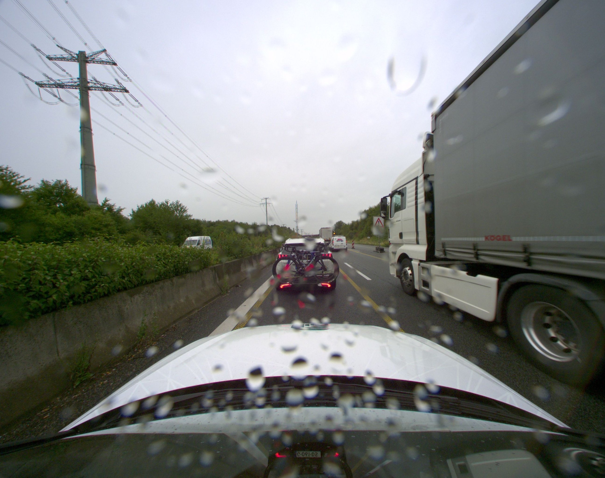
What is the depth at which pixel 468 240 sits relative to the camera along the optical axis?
3588 millimetres

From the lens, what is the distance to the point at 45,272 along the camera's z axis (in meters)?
2.40

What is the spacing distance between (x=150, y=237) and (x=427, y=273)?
132 ft

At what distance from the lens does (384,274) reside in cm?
932

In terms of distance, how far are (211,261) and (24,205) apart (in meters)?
25.8

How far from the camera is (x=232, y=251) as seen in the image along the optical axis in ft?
29.6

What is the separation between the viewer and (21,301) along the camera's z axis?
7.07ft

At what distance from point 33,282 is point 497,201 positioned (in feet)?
17.8

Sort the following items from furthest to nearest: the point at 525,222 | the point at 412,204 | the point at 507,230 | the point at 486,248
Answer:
1. the point at 412,204
2. the point at 486,248
3. the point at 507,230
4. the point at 525,222

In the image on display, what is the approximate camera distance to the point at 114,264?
3141mm

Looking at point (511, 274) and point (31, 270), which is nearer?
point (31, 270)

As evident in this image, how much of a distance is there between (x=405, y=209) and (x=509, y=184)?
125 inches

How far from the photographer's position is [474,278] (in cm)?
351

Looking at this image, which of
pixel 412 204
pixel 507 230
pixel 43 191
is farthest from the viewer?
pixel 43 191

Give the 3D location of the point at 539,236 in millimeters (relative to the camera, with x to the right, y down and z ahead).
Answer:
(2552, -15, 2482)

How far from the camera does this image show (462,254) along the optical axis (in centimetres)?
373

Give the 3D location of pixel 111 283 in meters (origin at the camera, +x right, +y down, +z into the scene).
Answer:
(-2.51, 0.59, 2.91)

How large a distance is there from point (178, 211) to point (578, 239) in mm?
46497

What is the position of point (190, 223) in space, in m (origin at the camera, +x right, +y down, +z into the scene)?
(-24.30, -2.89, 47.30)

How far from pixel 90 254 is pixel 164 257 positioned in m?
1.53

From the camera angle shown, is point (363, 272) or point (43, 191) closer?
point (363, 272)

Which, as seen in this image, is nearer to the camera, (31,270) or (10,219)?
(31,270)

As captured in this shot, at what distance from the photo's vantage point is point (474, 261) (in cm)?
350
